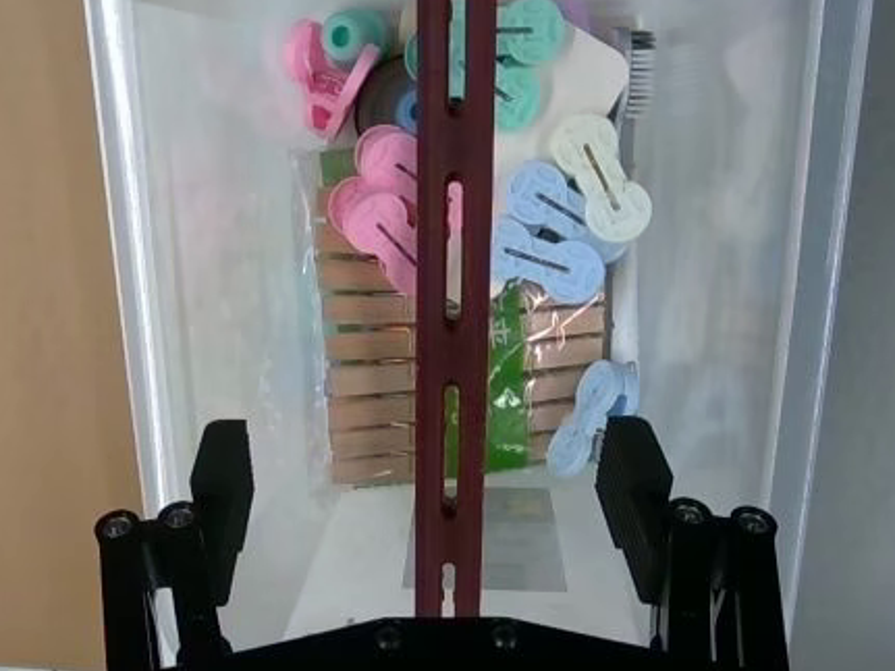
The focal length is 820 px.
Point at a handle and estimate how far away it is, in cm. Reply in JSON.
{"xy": [447, 173], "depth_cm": 18.2}
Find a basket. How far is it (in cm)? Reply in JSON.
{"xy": [115, 173], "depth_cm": 22.6}
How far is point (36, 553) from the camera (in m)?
0.488
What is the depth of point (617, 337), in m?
0.357
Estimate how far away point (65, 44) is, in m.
0.404
